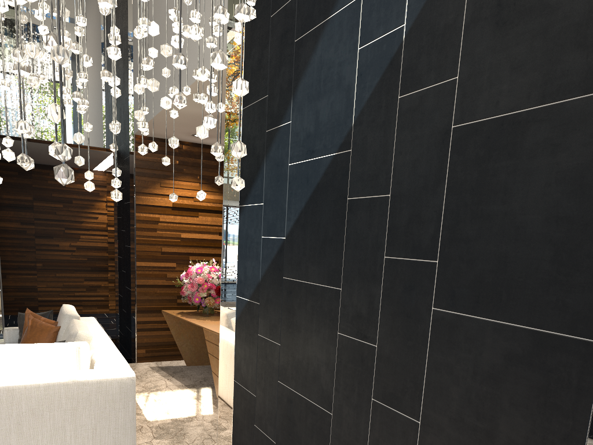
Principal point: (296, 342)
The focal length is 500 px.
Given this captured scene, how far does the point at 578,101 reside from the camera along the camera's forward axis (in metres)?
1.18

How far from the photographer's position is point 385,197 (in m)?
1.82

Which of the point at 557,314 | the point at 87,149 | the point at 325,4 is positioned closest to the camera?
the point at 557,314

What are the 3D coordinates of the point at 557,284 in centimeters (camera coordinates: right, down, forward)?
(65, -14, 124)

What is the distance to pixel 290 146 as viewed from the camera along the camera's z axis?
8.04ft

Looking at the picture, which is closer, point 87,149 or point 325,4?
point 325,4

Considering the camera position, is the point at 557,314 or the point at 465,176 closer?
the point at 557,314

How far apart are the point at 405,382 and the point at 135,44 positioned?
5.61 meters

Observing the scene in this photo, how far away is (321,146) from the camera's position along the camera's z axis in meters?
2.20

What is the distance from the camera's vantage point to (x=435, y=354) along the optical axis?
64.3 inches

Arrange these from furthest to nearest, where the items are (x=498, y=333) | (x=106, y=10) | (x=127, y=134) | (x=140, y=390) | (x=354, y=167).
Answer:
(x=127, y=134), (x=140, y=390), (x=354, y=167), (x=106, y=10), (x=498, y=333)

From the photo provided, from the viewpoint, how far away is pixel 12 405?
322 cm

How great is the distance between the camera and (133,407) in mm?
3586

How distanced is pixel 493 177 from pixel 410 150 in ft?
1.26

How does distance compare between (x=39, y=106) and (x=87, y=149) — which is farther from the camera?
(x=87, y=149)

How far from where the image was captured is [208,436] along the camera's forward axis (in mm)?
4237

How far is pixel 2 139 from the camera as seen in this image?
6770mm

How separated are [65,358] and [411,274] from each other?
273cm

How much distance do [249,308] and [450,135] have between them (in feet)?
5.61

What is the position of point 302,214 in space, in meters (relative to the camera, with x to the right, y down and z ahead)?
(0.03, -0.61, 2.38)

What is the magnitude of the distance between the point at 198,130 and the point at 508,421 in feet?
4.66

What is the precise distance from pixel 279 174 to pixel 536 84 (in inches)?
59.0

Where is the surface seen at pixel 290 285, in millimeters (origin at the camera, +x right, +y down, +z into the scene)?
(-28, -288, 2516)
